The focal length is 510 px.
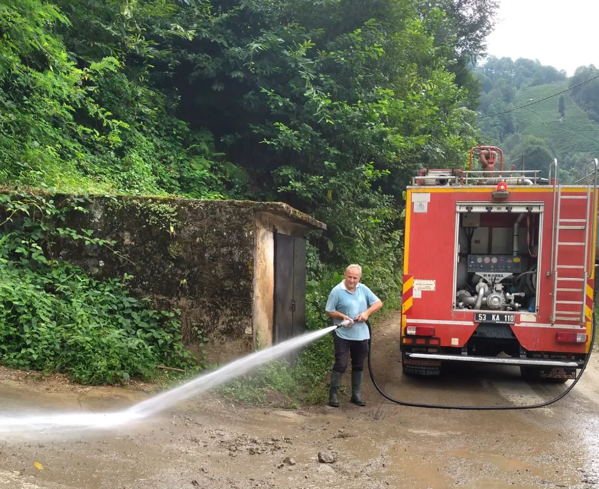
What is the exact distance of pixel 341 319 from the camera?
634cm

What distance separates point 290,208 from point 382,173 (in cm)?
677

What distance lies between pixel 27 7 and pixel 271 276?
540 centimetres

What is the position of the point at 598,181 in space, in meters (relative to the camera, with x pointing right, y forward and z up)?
(4.44, 7.64, 0.94)

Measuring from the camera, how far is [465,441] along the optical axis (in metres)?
5.09

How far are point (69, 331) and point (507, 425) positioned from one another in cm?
494

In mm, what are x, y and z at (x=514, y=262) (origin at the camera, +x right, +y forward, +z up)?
(3472, 8320, -286)

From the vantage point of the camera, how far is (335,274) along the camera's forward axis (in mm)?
12461

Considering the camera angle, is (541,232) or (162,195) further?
(162,195)

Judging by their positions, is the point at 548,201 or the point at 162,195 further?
the point at 162,195

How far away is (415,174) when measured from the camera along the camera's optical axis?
56.3 feet

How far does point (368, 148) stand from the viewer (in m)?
12.7

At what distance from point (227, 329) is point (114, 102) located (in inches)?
264

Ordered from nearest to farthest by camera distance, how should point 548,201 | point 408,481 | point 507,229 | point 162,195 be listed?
1. point 408,481
2. point 548,201
3. point 507,229
4. point 162,195

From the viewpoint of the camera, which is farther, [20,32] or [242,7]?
[242,7]

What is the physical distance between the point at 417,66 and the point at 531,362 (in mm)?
14027

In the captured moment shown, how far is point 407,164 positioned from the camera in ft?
55.6

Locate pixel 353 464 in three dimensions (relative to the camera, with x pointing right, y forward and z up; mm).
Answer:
(453, 4301, -1835)

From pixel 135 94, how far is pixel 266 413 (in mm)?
8252

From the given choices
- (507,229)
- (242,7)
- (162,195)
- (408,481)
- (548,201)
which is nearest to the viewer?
(408,481)

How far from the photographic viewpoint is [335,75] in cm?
1327

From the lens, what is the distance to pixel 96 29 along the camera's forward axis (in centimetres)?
1050

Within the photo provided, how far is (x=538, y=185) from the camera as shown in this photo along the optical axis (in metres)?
7.28
